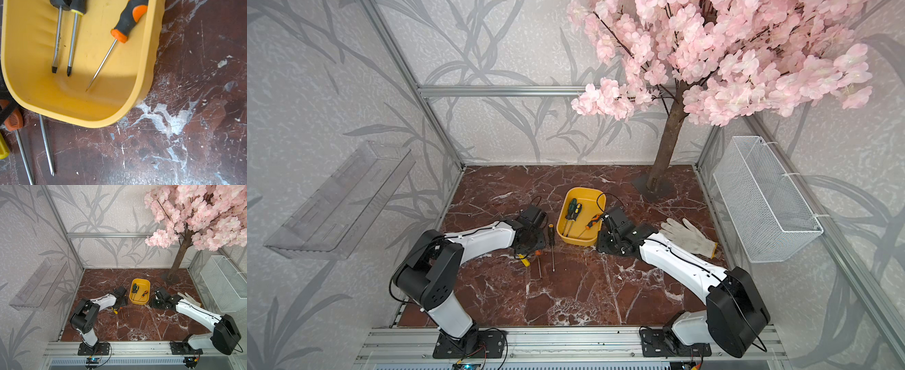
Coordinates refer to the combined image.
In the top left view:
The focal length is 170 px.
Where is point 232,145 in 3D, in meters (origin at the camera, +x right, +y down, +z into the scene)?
(0.109, 0.049, 0.155)

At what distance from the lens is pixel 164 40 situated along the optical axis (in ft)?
0.62

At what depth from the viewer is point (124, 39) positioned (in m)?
0.19

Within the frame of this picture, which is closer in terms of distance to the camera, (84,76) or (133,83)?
(133,83)

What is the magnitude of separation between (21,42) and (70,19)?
65 mm

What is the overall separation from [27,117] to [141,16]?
0.735ft

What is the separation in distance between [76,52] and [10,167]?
0.725 feet

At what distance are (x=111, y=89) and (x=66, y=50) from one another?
8.3 centimetres

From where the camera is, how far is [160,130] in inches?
7.43

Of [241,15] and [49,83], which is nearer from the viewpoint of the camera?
[241,15]

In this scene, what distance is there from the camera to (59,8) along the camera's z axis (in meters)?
0.23

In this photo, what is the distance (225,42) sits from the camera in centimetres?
16.0

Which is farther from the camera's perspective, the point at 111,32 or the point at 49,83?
the point at 49,83

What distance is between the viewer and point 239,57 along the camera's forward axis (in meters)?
0.15

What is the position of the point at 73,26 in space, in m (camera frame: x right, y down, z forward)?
(-0.060, -0.076, 0.226)

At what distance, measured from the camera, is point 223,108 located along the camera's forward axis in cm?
16.0

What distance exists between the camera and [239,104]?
15.4 cm
